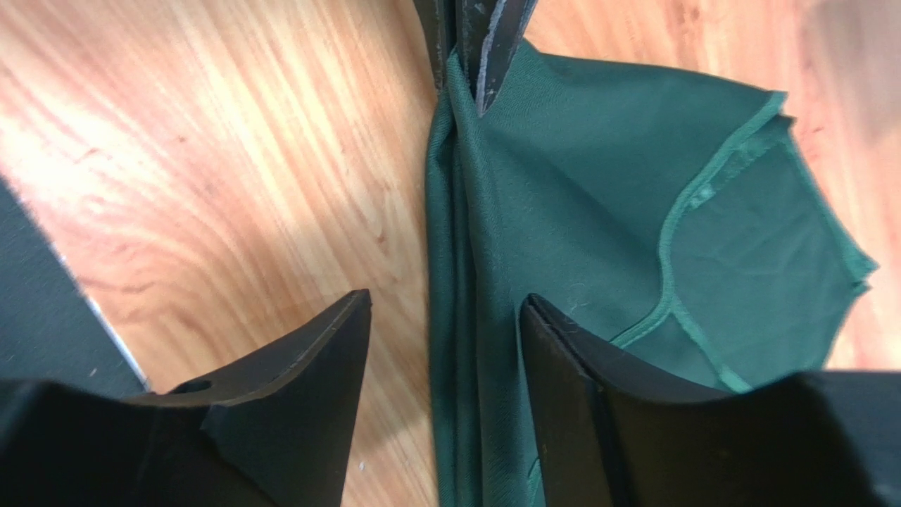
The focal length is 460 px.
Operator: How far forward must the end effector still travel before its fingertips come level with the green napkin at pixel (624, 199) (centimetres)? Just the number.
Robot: 6.9
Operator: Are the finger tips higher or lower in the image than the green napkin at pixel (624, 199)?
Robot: lower
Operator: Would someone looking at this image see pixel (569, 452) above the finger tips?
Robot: no
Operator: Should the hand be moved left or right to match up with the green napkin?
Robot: right
